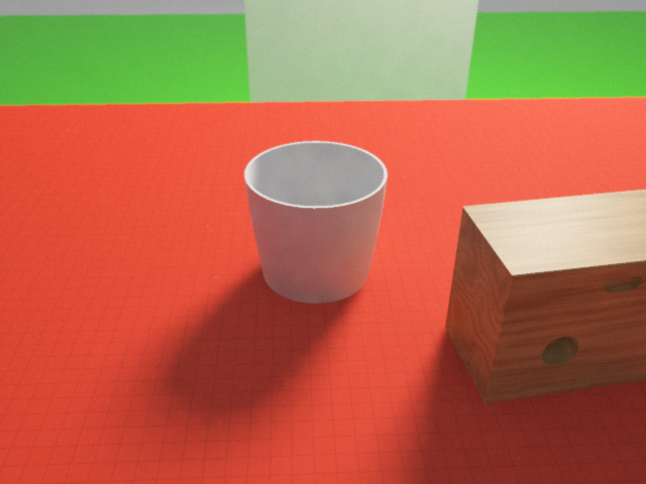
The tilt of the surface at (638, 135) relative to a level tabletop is 0°.
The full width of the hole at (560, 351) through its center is 0.8 inches.
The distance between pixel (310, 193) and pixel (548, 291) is 7.7 inches.
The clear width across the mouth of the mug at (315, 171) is 3.3 inches.
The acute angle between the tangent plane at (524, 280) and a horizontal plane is 90°.
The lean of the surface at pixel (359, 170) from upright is 4°.
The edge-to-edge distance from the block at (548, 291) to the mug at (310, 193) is 2.1 inches.
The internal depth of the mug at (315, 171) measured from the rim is 2.9 inches.
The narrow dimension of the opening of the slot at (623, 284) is 0.3 inches.
